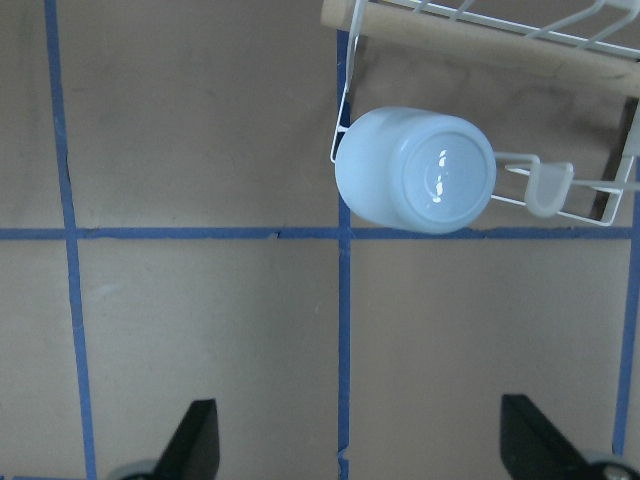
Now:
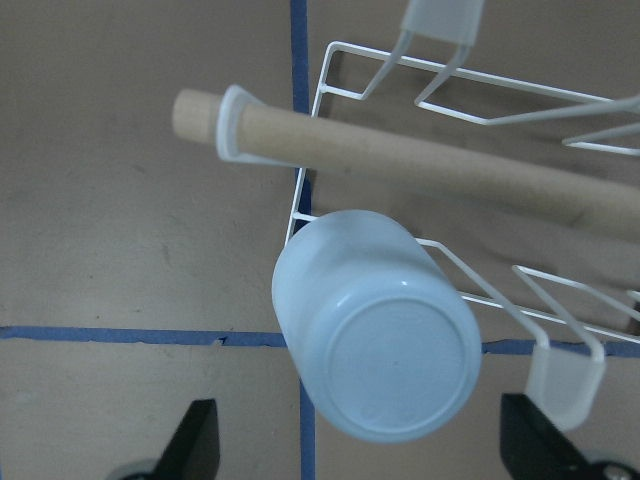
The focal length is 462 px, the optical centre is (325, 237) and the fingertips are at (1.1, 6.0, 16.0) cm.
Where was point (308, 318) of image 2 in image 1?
[388, 154]
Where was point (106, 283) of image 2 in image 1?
[181, 189]
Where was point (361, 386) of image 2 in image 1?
[425, 193]
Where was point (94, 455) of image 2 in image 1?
[167, 335]
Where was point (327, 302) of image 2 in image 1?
[399, 141]
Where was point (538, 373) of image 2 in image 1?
[533, 180]
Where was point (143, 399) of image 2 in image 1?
[210, 285]
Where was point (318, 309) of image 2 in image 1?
[394, 147]
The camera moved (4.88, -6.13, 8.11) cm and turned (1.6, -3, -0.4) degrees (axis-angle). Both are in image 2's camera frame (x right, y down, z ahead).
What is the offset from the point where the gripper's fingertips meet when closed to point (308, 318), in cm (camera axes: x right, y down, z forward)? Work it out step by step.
Same point in image 1: (388, 154)
Lens distortion: small
With the camera's turn undone = (388, 154) rotated by (-1.6, 3, 0.4) degrees = (413, 167)
Disparity in y = 167 − 318 = -151 px
Pixels from centre = 167 − 237 = -70 px
Depth = (focal length × move down − pixels from centre × move ahead) ÷ disparity = (462 × (-6.13) − (-70) × 8.11) ÷ (-151) = (-2832.06 − (-567.7)) ÷ (-151) = -2264.36 ÷ (-151) = 15.0 cm
Right of the camera = (x − centre x) × depth ÷ focal length = (308 − 325) × 15.0 ÷ 462 = -0.6 cm
Down from the camera = (y − centre y) × depth ÷ focal length = (318 − 237) × 15.0 ÷ 462 = 2.6 cm
Offset = (right, down, depth) − fingertips = (-0.6, 2.6, 15.0) − (1.1, 6.0, 16.0) = (-1.7, -3.4, -1.0) cm
Between the fingers? no
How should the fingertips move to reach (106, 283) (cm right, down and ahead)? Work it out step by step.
Same point in image 1: (181, 189)
Lens distortion: small
With the camera's turn undone = (181, 189) rotated by (-1.6, 3, 0.4) degrees = (208, 202)
Disparity in x = 208 − 106 = 102 px
Pixels from centre = 208 − 325 = -117 px
Depth = (focal length × move right − pixels from centre × move ahead) ÷ disparity = (462 × 4.88 − (-117) × 8.11) ÷ 102 = (2254.56 − (-948.87)) ÷ 102 = 3203.43 ÷ 102 = 31.4 cm
Right of the camera = (x − centre x) × depth ÷ focal length = (106 − 325) × 31.4 ÷ 462 = -14.9 cm
Down from the camera = (y − centre y) × depth ÷ focal length = (283 − 237) × 31.4 ÷ 462 = 3.1 cm
Offset = (right, down, depth) − fingertips = (-14.9, 3.1, 31.4) − (1.1, 6.0, 16.0) = (-16.0, -2.9, 15.4) cm
Between the fingers? no
